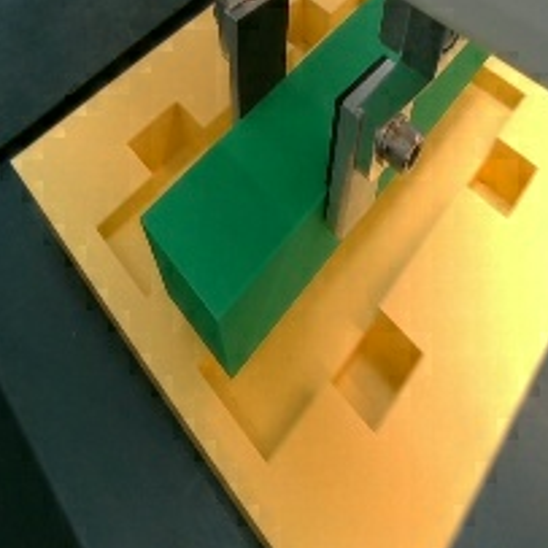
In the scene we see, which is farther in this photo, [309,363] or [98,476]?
[98,476]

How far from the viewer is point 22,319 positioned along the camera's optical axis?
0.236 meters

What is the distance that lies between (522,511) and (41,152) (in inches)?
10.53

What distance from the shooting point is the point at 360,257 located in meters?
0.199

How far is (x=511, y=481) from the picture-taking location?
0.202m

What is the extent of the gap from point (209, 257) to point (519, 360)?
0.129 meters

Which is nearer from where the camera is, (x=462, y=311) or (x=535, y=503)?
(x=462, y=311)

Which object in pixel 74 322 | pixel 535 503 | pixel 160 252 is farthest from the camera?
pixel 74 322

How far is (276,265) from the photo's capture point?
0.416ft

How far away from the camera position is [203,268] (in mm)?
120

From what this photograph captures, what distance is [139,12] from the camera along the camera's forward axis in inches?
12.38

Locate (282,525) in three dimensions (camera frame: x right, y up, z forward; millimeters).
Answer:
(3, -64, 147)

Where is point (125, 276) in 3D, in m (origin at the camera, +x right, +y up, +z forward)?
(-0.065, -0.001, 0.186)

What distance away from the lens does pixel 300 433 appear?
0.523ft

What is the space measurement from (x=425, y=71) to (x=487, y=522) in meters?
0.168

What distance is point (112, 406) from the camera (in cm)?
21.7

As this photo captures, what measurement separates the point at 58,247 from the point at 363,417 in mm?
193

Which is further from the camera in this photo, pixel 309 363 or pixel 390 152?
pixel 309 363

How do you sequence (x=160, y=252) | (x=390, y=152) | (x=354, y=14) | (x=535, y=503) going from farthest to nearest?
(x=535, y=503), (x=354, y=14), (x=160, y=252), (x=390, y=152)

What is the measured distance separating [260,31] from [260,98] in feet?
0.066

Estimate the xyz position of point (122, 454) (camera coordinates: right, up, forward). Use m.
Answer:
(-0.073, -0.066, 0.207)

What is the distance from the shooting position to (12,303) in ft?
0.787

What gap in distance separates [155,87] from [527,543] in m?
0.250
